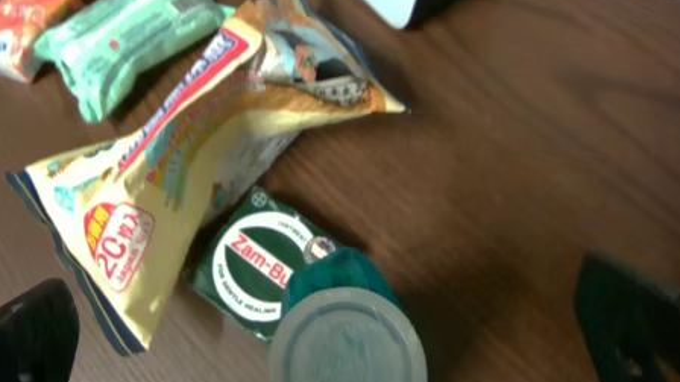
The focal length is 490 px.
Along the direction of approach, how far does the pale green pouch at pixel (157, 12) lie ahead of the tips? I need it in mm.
~257 mm
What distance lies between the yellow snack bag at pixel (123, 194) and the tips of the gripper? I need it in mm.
~145 mm
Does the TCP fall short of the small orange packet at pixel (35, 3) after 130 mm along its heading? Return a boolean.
true
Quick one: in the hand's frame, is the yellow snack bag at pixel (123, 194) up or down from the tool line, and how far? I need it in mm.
down 44 mm
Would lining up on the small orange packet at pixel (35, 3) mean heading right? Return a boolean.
false
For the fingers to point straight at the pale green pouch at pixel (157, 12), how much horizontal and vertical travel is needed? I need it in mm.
left 103 mm; up 6 mm
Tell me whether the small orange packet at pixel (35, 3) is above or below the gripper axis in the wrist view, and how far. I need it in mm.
up 9 mm
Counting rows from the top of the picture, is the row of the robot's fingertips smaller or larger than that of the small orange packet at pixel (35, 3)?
larger
